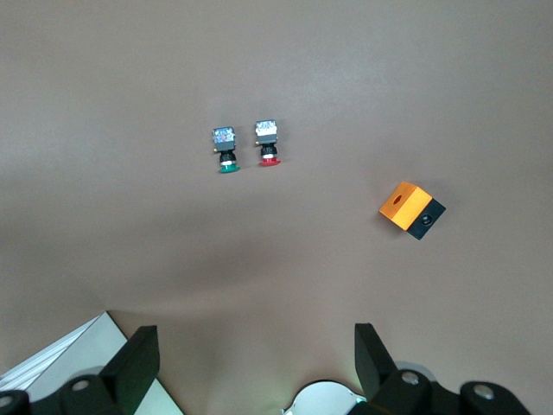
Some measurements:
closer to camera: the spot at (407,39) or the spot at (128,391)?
The spot at (128,391) is the nearer one.
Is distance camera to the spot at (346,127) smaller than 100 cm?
Yes
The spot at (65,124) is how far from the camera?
60.7 cm.
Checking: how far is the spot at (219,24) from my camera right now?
The camera is 57.1 cm from the spot at (219,24).
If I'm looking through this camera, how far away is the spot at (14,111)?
The camera is 60.2 cm from the spot at (14,111).
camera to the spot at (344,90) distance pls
About 59.5 cm.
